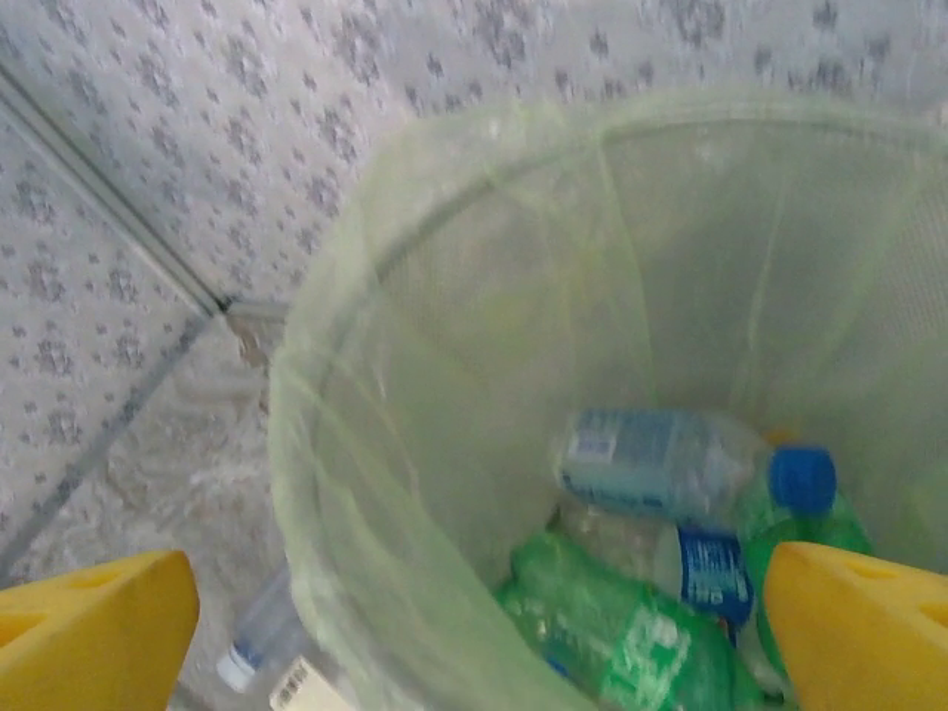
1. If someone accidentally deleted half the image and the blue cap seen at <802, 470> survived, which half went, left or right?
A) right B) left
B)
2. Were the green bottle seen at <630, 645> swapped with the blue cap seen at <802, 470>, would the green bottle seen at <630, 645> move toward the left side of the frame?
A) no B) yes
A)
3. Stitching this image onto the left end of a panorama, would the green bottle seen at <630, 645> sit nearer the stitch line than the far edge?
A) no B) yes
B)
